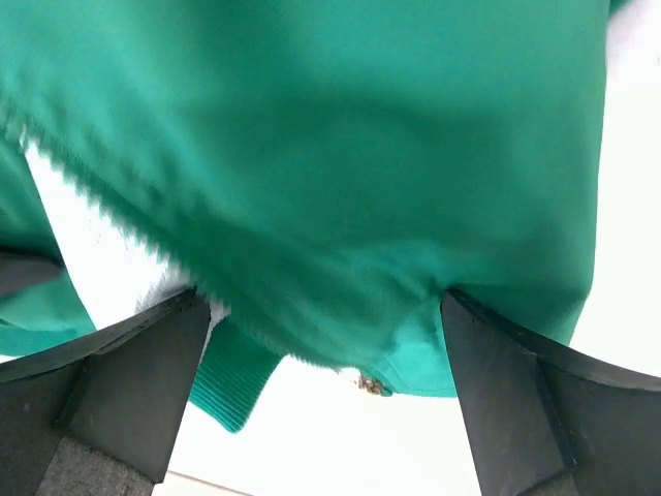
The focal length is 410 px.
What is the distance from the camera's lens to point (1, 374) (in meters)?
0.071

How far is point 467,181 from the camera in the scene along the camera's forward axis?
110 mm

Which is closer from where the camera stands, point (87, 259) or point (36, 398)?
point (36, 398)

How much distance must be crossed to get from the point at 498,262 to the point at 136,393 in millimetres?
104

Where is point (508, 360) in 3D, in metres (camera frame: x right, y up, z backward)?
(0.038, -0.026, -0.091)

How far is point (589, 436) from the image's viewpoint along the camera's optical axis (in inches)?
2.43

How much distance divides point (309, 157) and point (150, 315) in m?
0.062

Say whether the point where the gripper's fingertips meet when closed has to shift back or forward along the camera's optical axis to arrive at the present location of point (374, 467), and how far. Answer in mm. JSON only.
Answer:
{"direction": "forward", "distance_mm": 114}

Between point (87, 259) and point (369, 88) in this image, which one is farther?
point (87, 259)

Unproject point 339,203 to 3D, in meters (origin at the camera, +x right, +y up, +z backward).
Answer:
(0.000, 0.012, -0.118)

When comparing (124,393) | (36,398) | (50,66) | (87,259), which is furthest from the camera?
(87,259)

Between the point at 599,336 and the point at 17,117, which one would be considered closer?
the point at 17,117

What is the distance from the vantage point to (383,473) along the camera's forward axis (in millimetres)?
263

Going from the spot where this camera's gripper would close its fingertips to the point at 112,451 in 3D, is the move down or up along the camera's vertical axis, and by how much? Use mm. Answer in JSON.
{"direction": "down", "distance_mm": 26}

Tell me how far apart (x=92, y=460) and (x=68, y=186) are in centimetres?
8.4

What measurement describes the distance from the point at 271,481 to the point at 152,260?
11.15 inches

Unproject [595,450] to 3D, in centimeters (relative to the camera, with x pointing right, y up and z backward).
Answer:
(3.9, -3.1, -6.0)

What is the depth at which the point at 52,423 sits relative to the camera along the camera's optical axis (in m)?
0.069

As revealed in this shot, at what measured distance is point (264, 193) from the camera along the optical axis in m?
0.117

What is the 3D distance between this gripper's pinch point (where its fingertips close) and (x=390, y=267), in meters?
0.032

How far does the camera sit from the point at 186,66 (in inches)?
3.97

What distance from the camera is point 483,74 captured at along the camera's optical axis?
95 mm

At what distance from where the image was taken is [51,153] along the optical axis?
0.399ft

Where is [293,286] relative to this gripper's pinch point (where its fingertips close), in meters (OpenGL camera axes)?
(-0.010, 0.005, 0.010)

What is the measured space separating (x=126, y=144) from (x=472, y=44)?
98 millimetres

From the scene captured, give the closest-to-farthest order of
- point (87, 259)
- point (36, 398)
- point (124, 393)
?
1. point (36, 398)
2. point (124, 393)
3. point (87, 259)

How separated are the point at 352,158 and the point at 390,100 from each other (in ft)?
0.060
